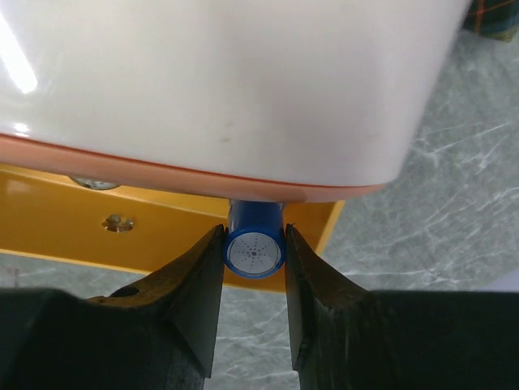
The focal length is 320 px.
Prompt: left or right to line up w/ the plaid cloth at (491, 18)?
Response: Right, as far as I can tell.

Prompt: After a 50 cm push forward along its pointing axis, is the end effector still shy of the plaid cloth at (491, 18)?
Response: no

